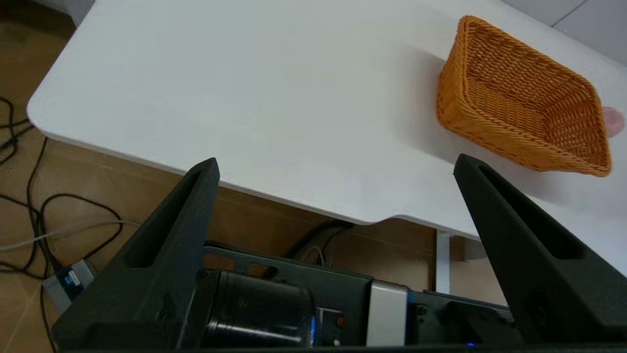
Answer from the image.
quick q: the spot at column 422, row 138 under 30 cm from the cam? True or false? -> false
How far does the spot at column 158, row 100 lie from the point of view of this shot? Round it. -> about 36 cm
What's the camera depth reading for the orange-brown wicker basket at pixel column 521, row 97? Round it. -> about 57 cm
